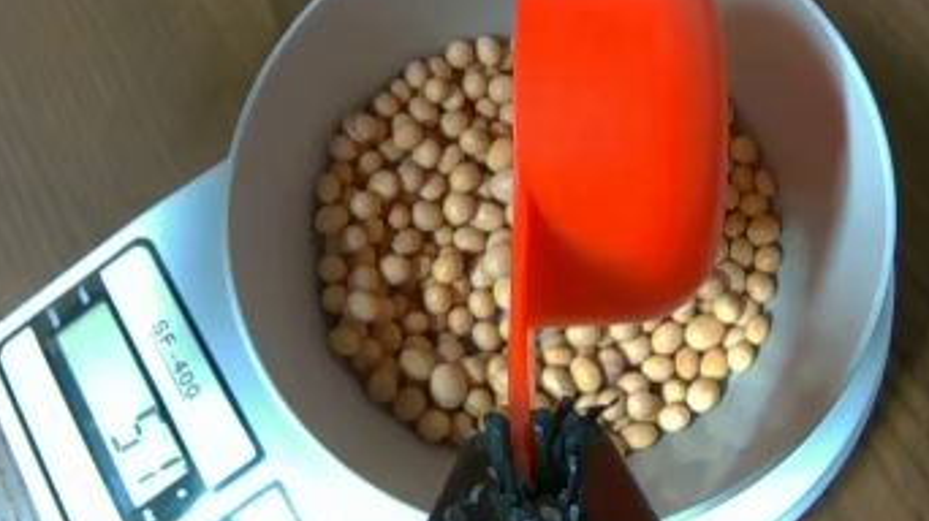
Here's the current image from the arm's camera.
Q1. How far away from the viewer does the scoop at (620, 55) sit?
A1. 0.120 metres

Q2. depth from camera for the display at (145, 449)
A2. 0.221 metres

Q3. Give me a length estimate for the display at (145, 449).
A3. 0.051 metres

